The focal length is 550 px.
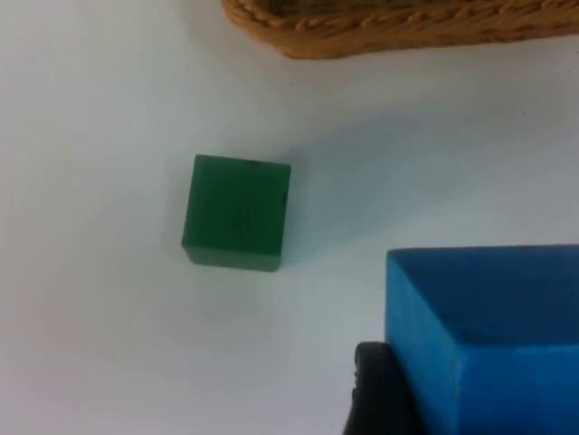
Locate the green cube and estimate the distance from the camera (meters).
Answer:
[237,213], 0.278 meters

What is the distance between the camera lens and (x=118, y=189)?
0.331 m

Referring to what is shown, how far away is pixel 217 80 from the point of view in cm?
35.1

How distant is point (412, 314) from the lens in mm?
96

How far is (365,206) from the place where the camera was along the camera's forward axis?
33.4cm

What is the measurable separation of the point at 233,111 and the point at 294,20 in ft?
0.252

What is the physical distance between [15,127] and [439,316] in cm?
32.5

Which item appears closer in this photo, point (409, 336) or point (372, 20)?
point (409, 336)

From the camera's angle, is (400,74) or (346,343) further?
(400,74)

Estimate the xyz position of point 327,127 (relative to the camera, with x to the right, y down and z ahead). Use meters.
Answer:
(0.022, -0.063, 0.346)

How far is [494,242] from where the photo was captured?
1.091 feet

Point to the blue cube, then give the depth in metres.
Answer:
[488, 335], 0.076 metres

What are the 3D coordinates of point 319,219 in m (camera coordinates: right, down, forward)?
(0.016, -0.005, 0.331)

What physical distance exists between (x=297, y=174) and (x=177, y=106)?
86 mm

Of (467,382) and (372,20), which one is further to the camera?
(372,20)

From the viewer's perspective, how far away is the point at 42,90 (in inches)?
13.56

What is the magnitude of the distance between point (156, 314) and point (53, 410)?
0.235 ft

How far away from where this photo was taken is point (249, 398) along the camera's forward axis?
0.998 feet

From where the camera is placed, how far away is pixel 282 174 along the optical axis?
0.285 m
